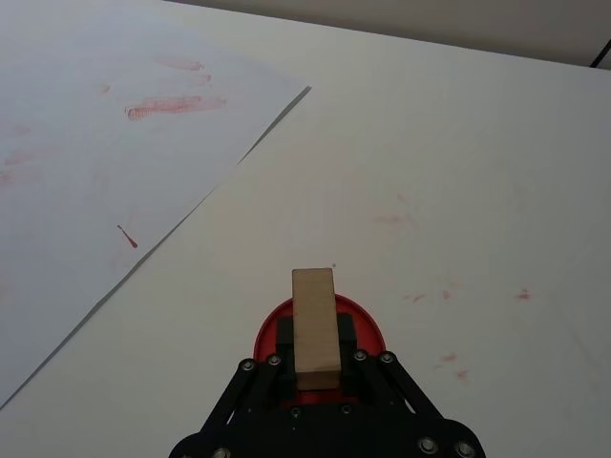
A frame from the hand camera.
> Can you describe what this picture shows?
A black gripper holds a light brown block above a round red object on a white surface with reddish smudges, next to a sheet of white paper that is also marked with red.
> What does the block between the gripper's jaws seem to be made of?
It looks like wood.
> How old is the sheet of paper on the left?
Can't tell from the photo.
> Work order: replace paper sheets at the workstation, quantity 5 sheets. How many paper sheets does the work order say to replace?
The work order says to replace 5 sheets.
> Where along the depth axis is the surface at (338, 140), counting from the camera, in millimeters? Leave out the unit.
266
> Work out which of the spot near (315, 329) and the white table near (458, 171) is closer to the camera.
spot near (315, 329)
